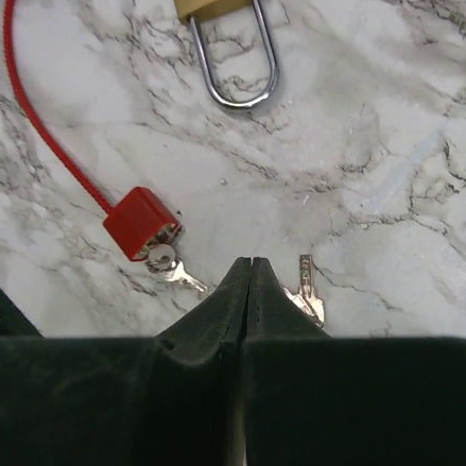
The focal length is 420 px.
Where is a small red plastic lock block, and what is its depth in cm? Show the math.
Position in the image: (138, 222)
Endpoints: (118, 244), (164, 205)
Apparent span = sqrt((164 - 118)^2 + (244 - 205)^2) = 60 px
Actual span ≈ 3.5 cm
Depth = focal length * actual span / apparent span = 420 * 3.5 / 60 = 24.5 cm
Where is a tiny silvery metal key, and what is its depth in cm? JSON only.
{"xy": [306, 293], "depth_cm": 23.3}
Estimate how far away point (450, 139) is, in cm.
22.8
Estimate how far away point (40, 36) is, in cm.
29.0
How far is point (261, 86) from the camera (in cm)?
25.3
